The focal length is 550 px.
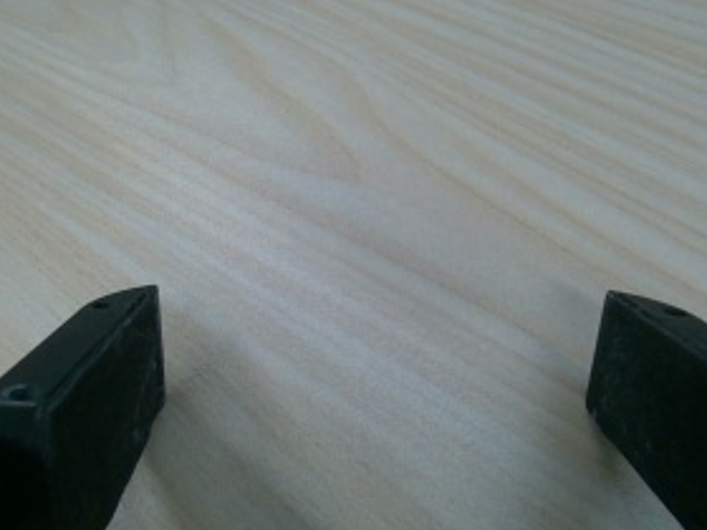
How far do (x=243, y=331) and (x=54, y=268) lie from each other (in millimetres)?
44

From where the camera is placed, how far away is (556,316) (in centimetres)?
11.4

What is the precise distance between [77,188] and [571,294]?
0.370 feet

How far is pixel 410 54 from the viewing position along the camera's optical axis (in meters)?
0.151

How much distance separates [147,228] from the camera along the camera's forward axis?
0.120 metres

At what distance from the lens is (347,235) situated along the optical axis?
4.78 inches

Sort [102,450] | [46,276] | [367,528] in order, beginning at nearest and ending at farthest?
1. [102,450]
2. [367,528]
3. [46,276]

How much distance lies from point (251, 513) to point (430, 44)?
0.126 m

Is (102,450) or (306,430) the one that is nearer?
(102,450)

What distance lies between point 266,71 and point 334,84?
0.019 meters

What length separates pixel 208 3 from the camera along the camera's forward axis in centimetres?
15.8

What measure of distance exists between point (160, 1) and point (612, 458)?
0.163m

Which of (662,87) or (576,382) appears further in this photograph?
(662,87)

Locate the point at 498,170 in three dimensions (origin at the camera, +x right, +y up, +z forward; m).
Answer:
(0.034, 0.022, 0.132)

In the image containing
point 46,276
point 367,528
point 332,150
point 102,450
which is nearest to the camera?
point 102,450

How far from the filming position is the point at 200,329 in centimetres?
10.9

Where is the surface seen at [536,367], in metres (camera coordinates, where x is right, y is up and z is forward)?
(0.035, -0.020, 0.108)

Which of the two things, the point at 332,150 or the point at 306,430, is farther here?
the point at 332,150

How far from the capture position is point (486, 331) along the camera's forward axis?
112mm

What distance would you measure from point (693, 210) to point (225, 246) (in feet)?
0.347

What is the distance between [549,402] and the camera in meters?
0.105

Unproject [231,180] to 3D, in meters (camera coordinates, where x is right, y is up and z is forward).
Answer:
(-0.029, 0.020, 0.128)

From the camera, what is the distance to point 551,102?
14.4 centimetres
